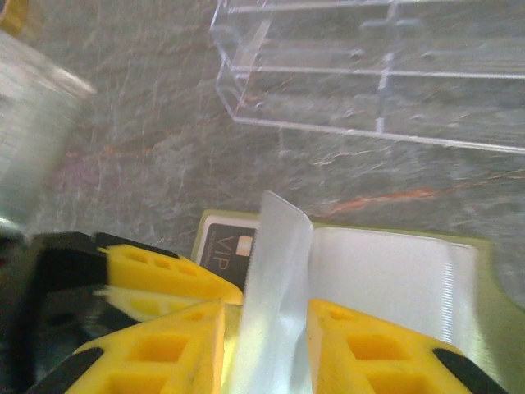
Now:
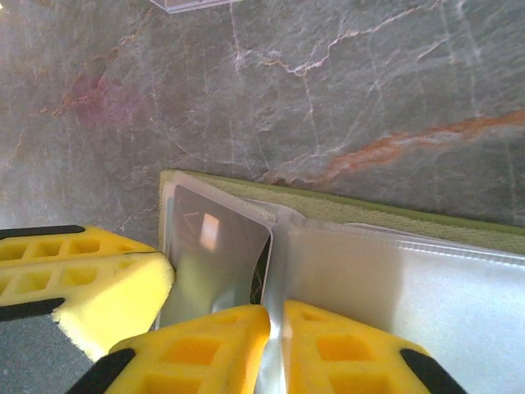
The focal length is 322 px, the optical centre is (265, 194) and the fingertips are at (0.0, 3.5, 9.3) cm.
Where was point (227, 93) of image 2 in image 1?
[271, 168]
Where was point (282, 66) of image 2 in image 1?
[307, 161]
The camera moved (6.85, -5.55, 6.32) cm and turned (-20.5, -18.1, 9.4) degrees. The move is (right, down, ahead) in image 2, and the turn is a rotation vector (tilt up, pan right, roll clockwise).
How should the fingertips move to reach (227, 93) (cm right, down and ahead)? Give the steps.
Match in image 1: (271, 168)
Lens distortion: small
Corrected for the turn = (271, 168) rotated by (20.5, 18.1, -9.4) degrees = (368, 27)
Disparity in x = 368 - 227 = 141 px
Pixels from centre = 368 - 265 = 103 px
Depth = (focal length × move right - pixels from centre × move ahead) / disparity = (322 × 6.85 - 103 × 6.32) / 141 = (2205.7 - 650.96) / 141 = 1554.74 / 141 = 11.0 cm
Right of the camera = (x - centre x) × depth / focal length = (227 - 265) × 11.0 / 322 = -1.3 cm
Down from the camera = (y - centre y) × depth / focal length = (93 - 194) × 11.0 / 322 = -3.5 cm
Offset = (right, down, depth) - fingertips = (-1.3, -3.5, 11.0) - (0.0, 3.5, 9.3) = (-1.3, -7.0, 1.7) cm
Between the fingers? no
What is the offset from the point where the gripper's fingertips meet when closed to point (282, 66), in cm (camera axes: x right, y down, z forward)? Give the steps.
Match in image 1: (307, 161)
Lens distortion: small
Corrected for the turn = (307, 161) rotated by (20.5, 18.1, -9.4) degrees = (413, 5)
Disparity in x = 413 - 282 = 131 px
Pixels from centre = 413 - 265 = 148 px
Depth = (focal length × move right - pixels from centre × move ahead) / disparity = (322 × 6.85 - 148 × 6.32) / 131 = (2205.7 - 935.36) / 131 = 1270.34 / 131 = 9.7 cm
Right of the camera = (x - centre x) × depth / focal length = (282 - 265) × 9.7 / 322 = 0.5 cm
Down from the camera = (y - centre y) × depth / focal length = (66 - 194) × 9.7 / 322 = -3.9 cm
Offset = (right, down, depth) - fingertips = (0.5, -3.9, 9.7) - (0.0, 3.5, 9.3) = (0.5, -7.4, 0.4) cm
Between the fingers? no
